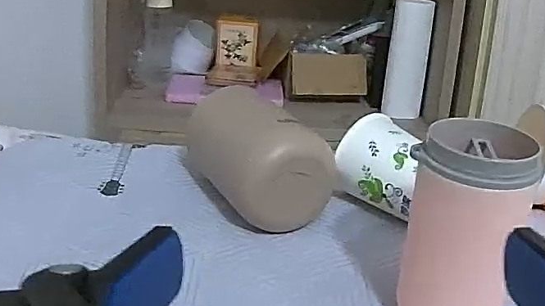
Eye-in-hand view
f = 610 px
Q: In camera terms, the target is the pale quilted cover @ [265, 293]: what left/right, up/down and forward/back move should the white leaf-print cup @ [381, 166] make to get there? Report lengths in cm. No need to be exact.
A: 7 to the left; 7 down; 9 back
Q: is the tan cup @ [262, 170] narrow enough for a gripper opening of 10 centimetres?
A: yes
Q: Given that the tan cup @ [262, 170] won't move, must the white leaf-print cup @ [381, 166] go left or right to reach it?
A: left
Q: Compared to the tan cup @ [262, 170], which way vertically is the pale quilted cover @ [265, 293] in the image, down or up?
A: down
